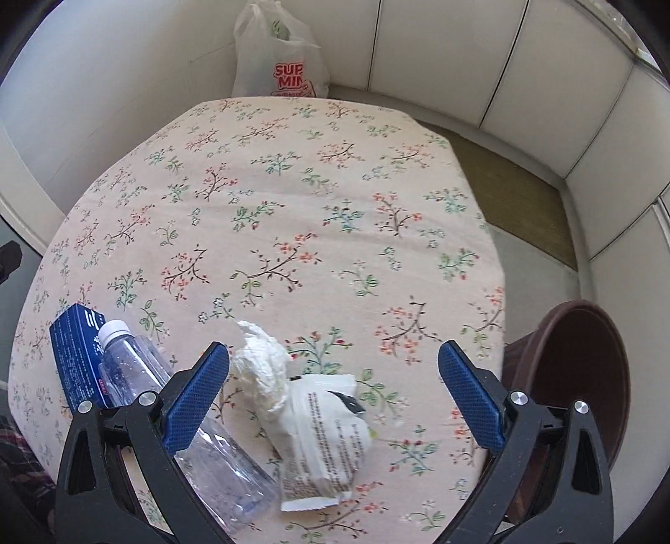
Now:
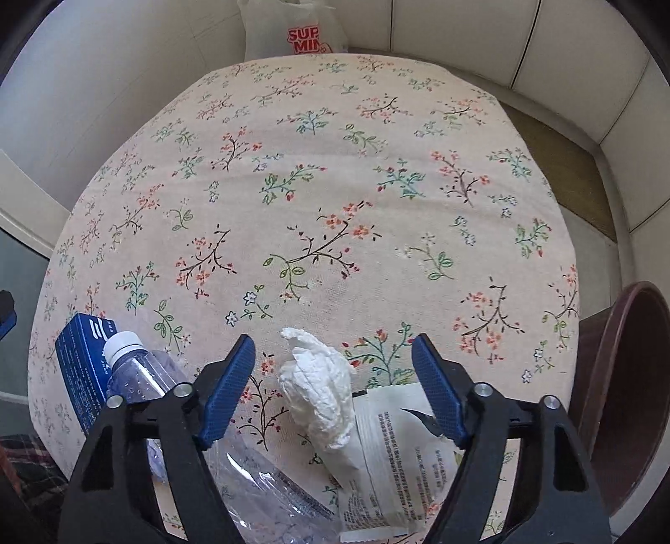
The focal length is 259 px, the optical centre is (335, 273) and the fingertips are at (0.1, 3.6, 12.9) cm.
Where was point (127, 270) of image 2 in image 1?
[118, 274]
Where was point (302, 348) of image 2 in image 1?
[251, 334]
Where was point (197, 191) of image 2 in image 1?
[182, 214]
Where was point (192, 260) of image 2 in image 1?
[175, 271]
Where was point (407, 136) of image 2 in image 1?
[355, 179]
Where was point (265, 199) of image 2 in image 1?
[236, 227]
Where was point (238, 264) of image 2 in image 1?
[211, 276]
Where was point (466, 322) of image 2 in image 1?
[387, 330]
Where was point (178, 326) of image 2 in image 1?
[160, 321]
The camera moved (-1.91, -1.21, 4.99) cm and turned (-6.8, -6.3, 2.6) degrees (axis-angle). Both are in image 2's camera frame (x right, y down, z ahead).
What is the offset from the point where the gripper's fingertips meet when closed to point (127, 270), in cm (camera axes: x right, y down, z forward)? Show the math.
In image 1: (118, 274)
Lens distortion: too large to triangulate
Estimated depth ≈ 17.8 cm
Right of the camera ≈ -18.9 cm
Down from the camera ≈ -0.2 cm
Offset = (right, down, depth) - fingertips = (-18.9, -0.2, 17.8) - (0.1, 3.6, 12.9) = (-19.0, -3.8, 4.9) cm
Between the fingers? no
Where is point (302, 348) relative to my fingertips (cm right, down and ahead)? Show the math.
In image 1: (251, 334)
Lens distortion: small
Corrected for the turn = (251, 334) rotated by (6.8, 6.3, -2.6) degrees = (285, 304)
Parallax in y = 304 - 348 = -44 px
Pixels from centre = 304 - 273 = 31 px
Depth = (focal length · move down - pixels from centre · move ahead) / parallax = (259 · (-1.21) - 31 · 4.99) / (-44) = (-313.39 - 154.69) / (-44) = -468.08 / (-44) = 10.6 cm
Right of the camera = (x - centre x) · depth / focal length = (302 - 335) · 10.6 / 259 = -1.4 cm
Down from the camera = (y - centre y) · depth / focal length = (348 - 273) · 10.6 / 259 = 3.1 cm
Offset = (right, down, depth) - fingertips = (-1.4, 3.1, 10.6) - (0.1, 3.6, 12.9) = (-1.5, -0.5, -2.3) cm
Between the fingers? maybe
